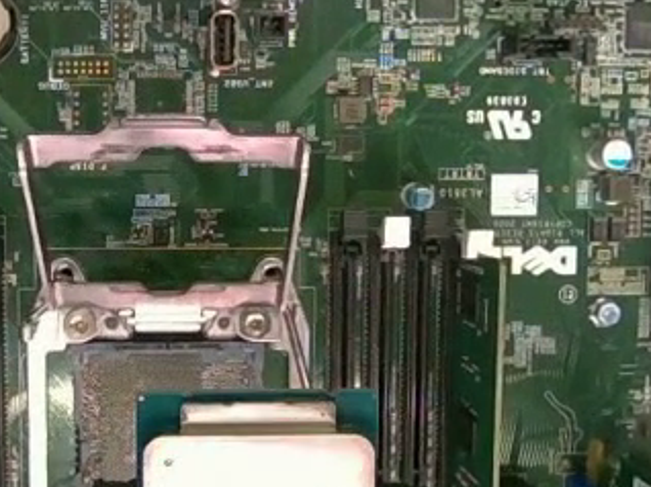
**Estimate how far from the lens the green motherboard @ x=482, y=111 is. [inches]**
9.0 in, roughly.

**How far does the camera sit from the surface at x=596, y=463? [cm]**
23.4 cm from the camera.

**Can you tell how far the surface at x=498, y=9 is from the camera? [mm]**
226 mm, roughly.

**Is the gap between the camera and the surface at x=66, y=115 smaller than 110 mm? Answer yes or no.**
No

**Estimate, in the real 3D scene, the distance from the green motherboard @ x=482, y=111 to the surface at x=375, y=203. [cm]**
Estimated: 3.9 cm.

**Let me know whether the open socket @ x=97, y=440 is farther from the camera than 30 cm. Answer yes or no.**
No

